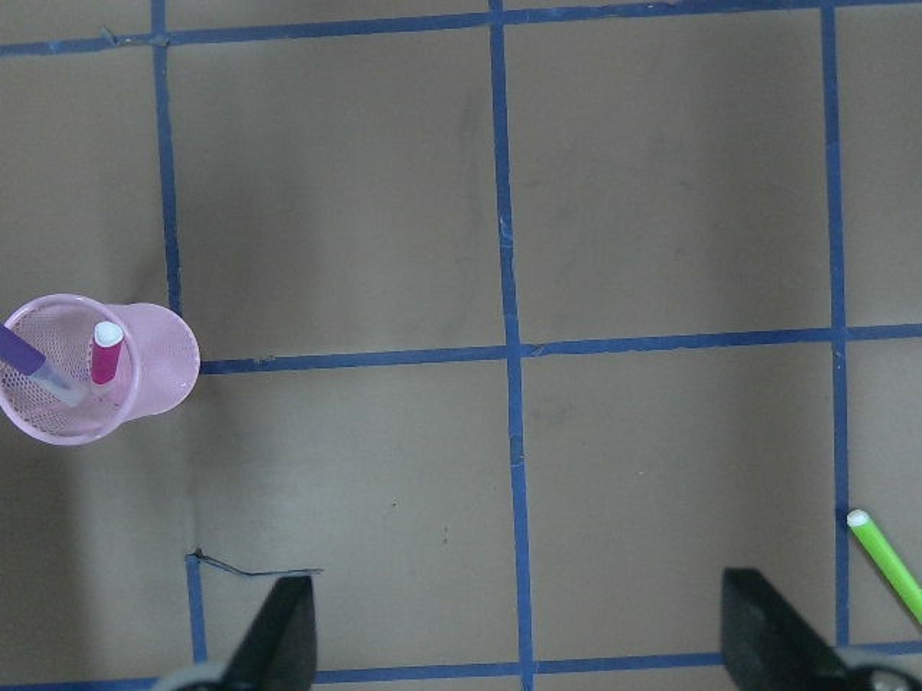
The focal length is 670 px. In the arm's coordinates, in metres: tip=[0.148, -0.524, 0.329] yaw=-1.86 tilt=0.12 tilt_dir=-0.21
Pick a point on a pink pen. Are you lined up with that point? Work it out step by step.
Pink pen: pixel (107, 334)
Where the gripper would land: (486, 428)
Offset right in the picture ≈ -0.217 m
Offset up in the picture ≈ 0.070 m
Picture right, in the arm's axes = (cos(yaw), sin(yaw)) = (cos(-1.86), sin(-1.86)) = (-0.285, -0.958)
Picture up, in the arm's axes = (-sin(yaw), cos(yaw)) = (0.958, -0.285)
Move = offset right · picture right + offset up · picture up = -0.217 · (-0.285, -0.958) + 0.070 · (0.958, -0.285) = (0.129, 0.188) m
Target = tip + move = (0.148, -0.524) + (0.129, 0.188) = (0.277, -0.336) m
Distance to move = √(0.129² + 0.188²) = 0.228 m
Lined up (within 0.02 m)? 0.228 ≥ 0.02, so no
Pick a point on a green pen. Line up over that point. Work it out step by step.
Green pen: pixel (862, 526)
Where the gripper would land: (486, 428)
Offset right in the picture ≈ 0.272 m
Offset up in the picture ≈ -0.075 m
Picture right, in the arm's axes = (cos(yaw), sin(yaw)) = (cos(-1.86), sin(-1.86)) = (-0.285, -0.958)
Picture up, in the arm's axes = (-sin(yaw), cos(yaw)) = (0.958, -0.285)
Move = offset right · picture right + offset up · picture up = 0.272 · (-0.285, -0.958) + (-0.075) · (0.958, -0.285) = (-0.149, -0.239) m
Target = tip + move = (0.148, -0.524) + (-0.149, -0.239) = (-0.001, -0.763) m
Distance to move = √((-0.149)² + (-0.239)²) = 0.282 m
Lined up already (within 0.02 m)? 0.282 ≥ 0.02, so no
